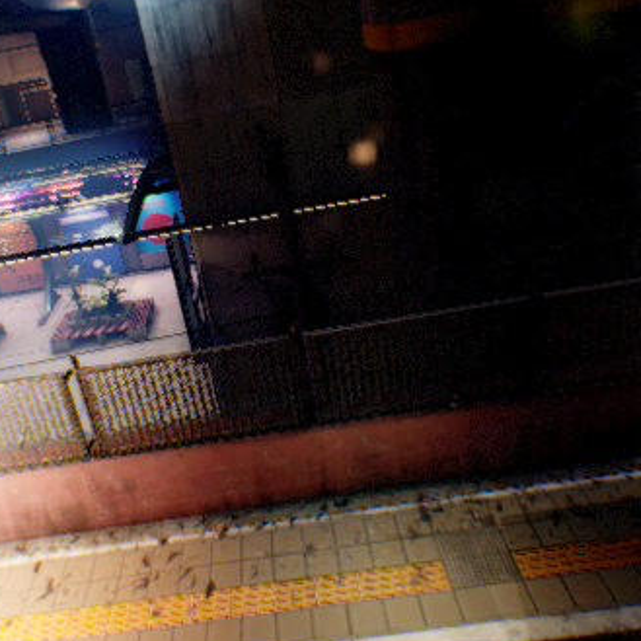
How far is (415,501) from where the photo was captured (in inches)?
304

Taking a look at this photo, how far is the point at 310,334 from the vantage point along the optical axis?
674 centimetres

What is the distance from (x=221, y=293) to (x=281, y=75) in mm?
6647

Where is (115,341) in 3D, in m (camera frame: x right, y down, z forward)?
(-8.40, 0.79, 24.71)

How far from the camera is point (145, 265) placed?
30.4 metres

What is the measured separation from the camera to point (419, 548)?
23.5 ft

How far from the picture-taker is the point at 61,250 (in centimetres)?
1556

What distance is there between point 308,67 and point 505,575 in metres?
13.0

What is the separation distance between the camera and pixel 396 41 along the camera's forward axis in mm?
7035

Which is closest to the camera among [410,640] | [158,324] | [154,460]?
[410,640]

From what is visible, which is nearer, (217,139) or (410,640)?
(410,640)

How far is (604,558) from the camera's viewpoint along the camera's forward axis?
6.90 m

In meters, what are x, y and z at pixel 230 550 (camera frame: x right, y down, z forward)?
(-1.07, 2.52, 7.37)

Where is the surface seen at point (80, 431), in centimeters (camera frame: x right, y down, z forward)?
(-275, 123, 700)

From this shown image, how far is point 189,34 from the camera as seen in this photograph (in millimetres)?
15055

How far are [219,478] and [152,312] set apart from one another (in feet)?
66.0

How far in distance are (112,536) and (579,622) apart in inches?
195

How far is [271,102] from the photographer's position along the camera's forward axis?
16174 mm

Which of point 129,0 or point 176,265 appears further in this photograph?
point 129,0

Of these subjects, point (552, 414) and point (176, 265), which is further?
point (176, 265)

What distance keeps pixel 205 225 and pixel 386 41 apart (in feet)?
31.1

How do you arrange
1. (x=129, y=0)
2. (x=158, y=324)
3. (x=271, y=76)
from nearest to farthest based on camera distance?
(x=271, y=76) < (x=158, y=324) < (x=129, y=0)

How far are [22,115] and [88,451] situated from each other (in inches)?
1930
